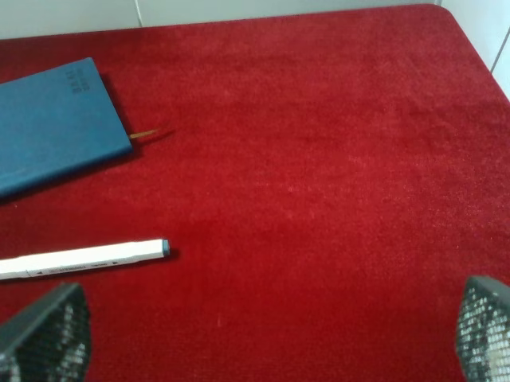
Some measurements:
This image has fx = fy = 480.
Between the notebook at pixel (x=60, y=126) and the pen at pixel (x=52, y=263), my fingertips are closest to the pen.
